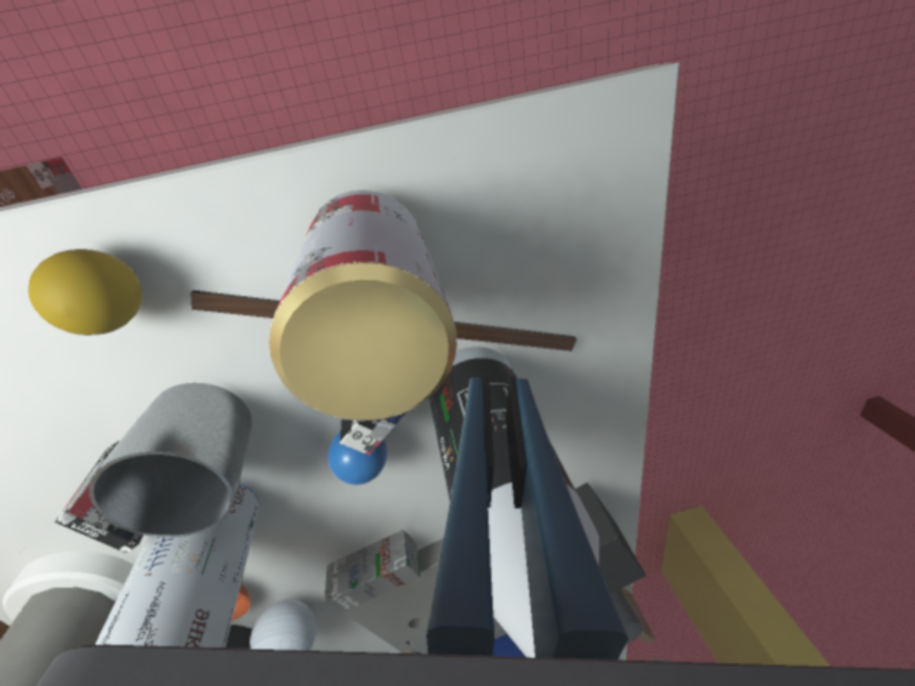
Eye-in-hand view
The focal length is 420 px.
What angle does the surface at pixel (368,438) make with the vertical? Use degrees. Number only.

90

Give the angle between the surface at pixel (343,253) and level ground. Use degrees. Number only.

90

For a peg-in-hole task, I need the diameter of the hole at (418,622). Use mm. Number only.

20

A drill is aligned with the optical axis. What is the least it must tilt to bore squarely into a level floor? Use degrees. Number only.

33

